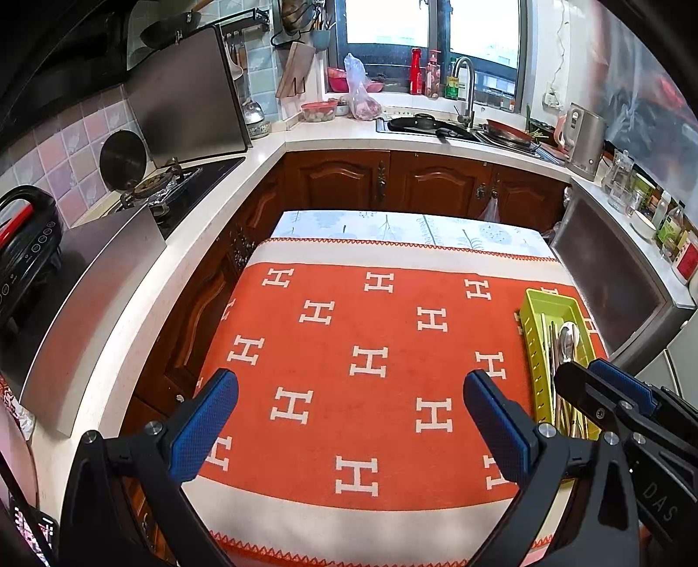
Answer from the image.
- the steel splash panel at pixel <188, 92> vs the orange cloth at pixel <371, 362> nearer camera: the orange cloth
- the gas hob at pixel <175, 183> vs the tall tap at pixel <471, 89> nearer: the gas hob
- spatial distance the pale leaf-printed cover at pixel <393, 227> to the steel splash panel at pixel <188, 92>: 0.746 metres
